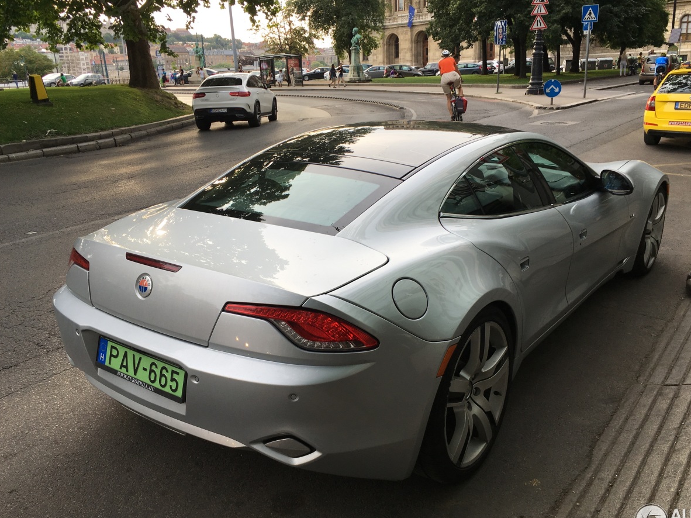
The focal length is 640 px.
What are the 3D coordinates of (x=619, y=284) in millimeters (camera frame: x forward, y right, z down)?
(5030, 2170, 202)

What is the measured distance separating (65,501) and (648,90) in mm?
31868

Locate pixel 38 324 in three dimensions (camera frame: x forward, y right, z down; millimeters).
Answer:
(4354, -2099, 450)

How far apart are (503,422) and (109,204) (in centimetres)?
676

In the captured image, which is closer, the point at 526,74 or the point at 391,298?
the point at 391,298

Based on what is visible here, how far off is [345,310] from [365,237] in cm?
51

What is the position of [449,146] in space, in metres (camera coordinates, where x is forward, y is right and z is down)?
(3.31, 0.54, -0.58)

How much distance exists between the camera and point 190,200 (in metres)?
3.24

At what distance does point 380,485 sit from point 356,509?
188mm

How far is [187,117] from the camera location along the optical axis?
69.5 feet

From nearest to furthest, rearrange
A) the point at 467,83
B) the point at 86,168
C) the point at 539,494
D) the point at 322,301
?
the point at 322,301
the point at 539,494
the point at 86,168
the point at 467,83

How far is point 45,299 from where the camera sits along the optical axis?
15.8 feet

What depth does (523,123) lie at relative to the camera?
16.7 m

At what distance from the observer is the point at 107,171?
11467 millimetres

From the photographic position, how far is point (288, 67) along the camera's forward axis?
48751 mm

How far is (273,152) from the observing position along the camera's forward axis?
364 cm

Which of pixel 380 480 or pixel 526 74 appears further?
pixel 526 74

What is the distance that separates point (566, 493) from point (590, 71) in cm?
6129

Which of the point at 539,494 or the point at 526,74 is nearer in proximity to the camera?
the point at 539,494

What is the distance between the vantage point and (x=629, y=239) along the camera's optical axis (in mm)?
4551

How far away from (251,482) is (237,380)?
2.51 feet

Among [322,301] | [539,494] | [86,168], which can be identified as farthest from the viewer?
[86,168]

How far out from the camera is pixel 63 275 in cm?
537
